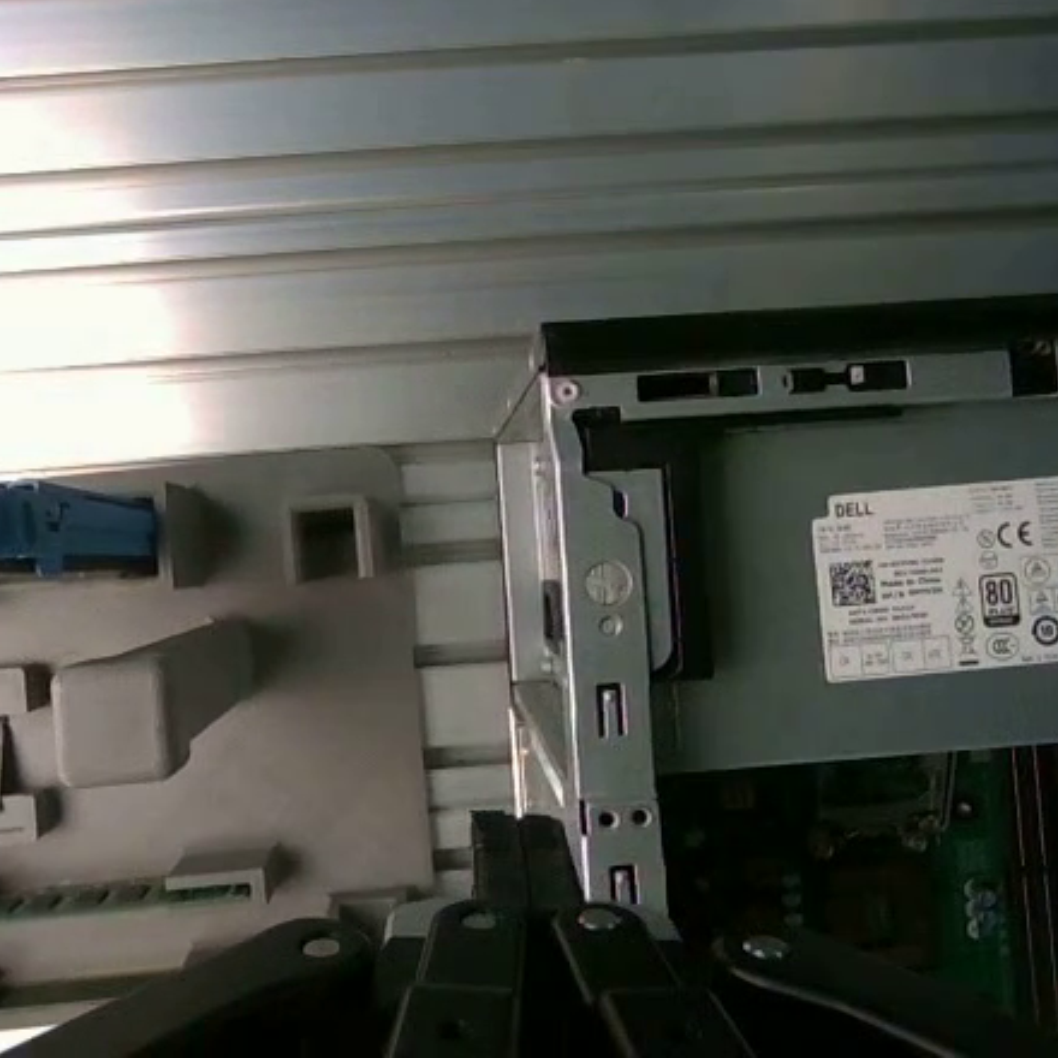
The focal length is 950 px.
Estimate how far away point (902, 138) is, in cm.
38.7
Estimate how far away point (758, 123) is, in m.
0.39
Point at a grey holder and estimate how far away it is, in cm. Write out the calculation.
Position in the image: (121, 700)
Edges: (140, 649), (177, 771)
Size in the image = sqrt((177 - 140)^2 + (771 - 649)^2) = 127 px
Physical size ≈ 3.1 cm
Depth = focal length * physical size / size in the image = 950 * 3.1 / 127 = 23.2 cm
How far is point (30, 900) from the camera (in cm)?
35.1
